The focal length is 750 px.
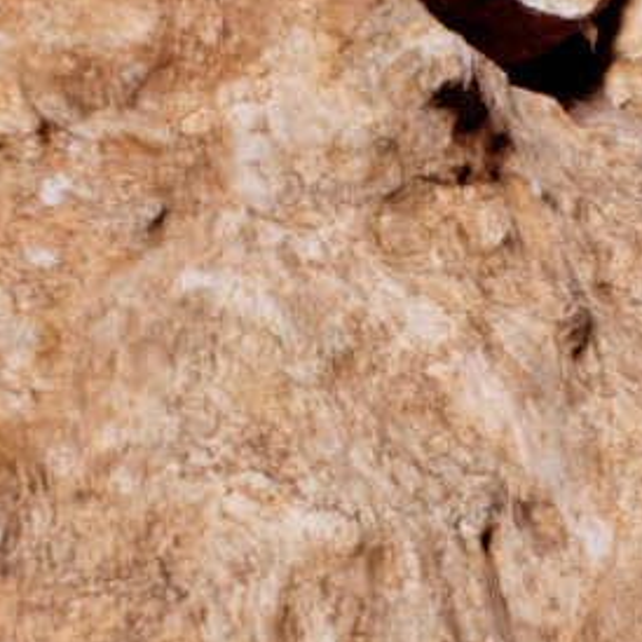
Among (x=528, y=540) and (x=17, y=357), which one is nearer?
(x=17, y=357)

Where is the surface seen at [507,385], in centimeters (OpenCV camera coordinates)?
(504, 174, 1996)

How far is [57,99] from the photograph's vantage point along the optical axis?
1781 cm

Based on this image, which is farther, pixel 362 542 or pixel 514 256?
pixel 514 256

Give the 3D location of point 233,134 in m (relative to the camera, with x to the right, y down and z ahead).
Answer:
(-2.31, -4.97, 20.10)

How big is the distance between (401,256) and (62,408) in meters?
10.8

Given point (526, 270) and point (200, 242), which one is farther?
point (526, 270)

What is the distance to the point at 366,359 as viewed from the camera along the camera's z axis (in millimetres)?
18519

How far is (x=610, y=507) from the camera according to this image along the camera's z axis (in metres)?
20.0

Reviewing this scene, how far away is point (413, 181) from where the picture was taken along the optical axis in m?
22.8

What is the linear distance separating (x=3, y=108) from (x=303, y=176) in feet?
25.5

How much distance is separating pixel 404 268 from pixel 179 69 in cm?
816

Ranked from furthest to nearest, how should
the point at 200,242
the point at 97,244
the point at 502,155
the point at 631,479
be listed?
the point at 502,155 > the point at 631,479 > the point at 200,242 > the point at 97,244

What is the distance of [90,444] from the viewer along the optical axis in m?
14.4

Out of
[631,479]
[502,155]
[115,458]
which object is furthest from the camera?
[502,155]

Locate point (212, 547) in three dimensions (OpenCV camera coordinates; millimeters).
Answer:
(-1885, 3966, 13272)

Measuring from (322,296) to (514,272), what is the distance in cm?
760

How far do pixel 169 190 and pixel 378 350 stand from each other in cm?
650

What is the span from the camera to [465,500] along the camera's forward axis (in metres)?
17.3

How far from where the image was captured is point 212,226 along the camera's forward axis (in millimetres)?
18767

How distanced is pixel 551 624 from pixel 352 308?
356 inches

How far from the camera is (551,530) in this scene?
18.6m

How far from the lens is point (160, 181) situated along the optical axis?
18.6 metres
